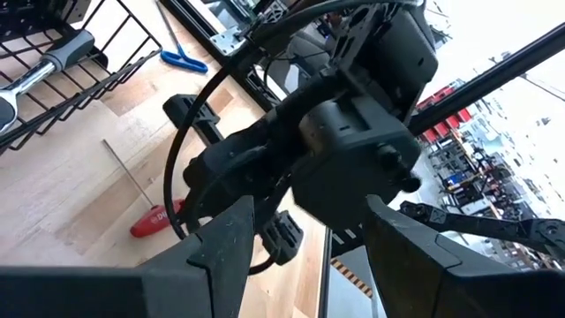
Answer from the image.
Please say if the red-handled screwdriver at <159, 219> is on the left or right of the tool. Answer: left
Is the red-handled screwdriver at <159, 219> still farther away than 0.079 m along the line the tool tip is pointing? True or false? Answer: True.
